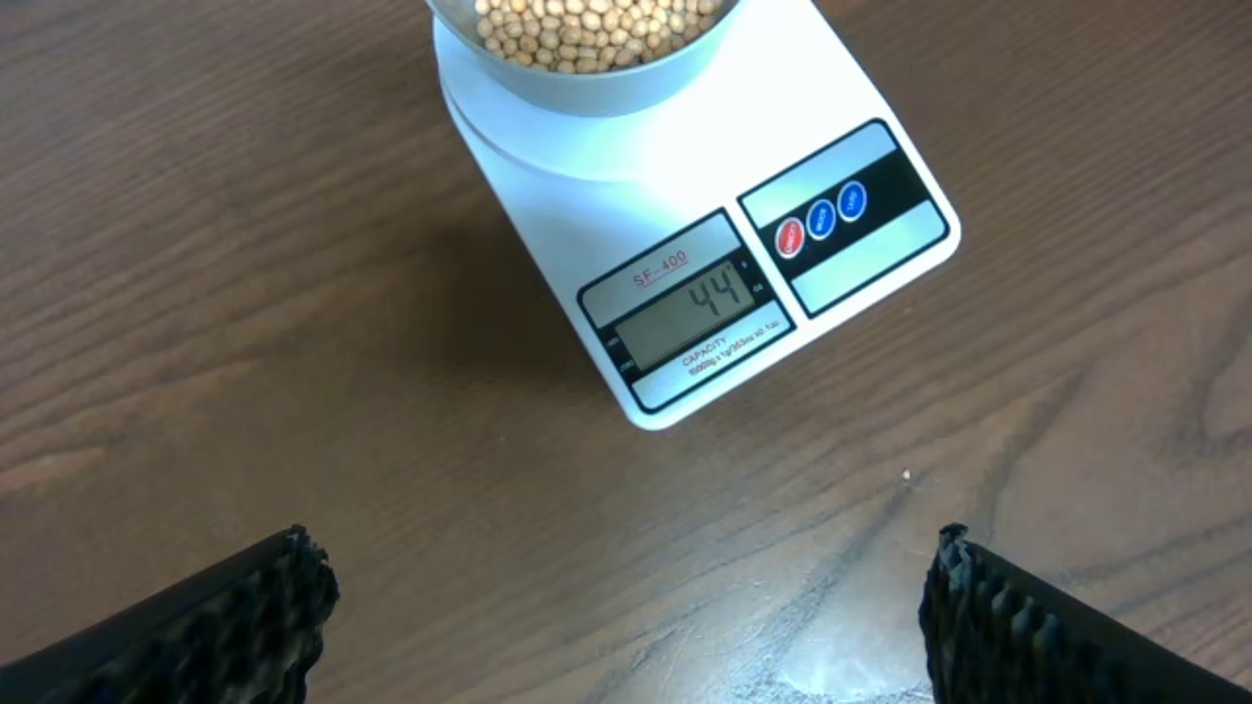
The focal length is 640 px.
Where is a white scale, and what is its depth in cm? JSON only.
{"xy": [728, 214], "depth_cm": 24.6}
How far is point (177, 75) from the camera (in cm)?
29.3
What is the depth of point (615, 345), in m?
0.242
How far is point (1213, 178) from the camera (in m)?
0.261
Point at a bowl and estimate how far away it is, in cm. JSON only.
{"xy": [623, 90], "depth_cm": 20.5}
